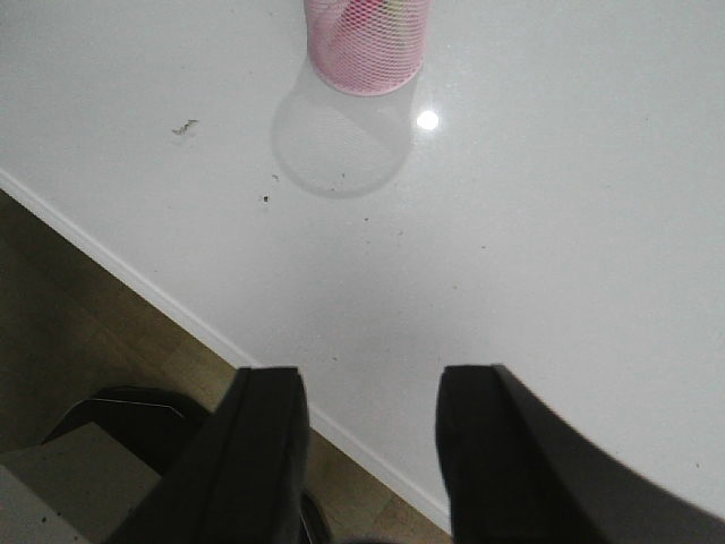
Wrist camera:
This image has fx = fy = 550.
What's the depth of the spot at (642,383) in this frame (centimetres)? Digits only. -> 31.1
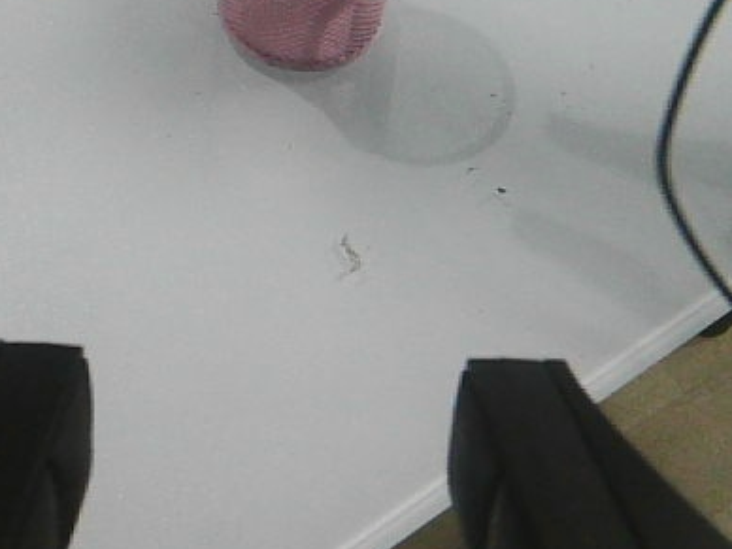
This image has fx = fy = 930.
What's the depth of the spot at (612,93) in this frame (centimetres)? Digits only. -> 44.9
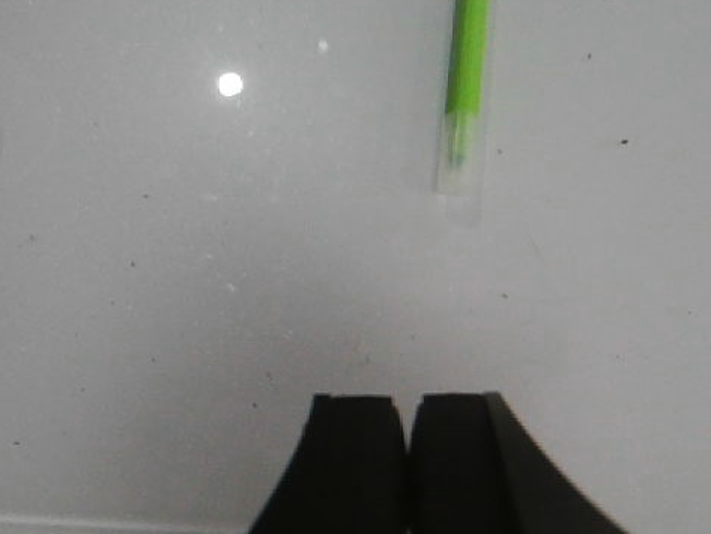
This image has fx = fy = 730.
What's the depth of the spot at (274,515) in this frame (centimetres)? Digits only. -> 8.6
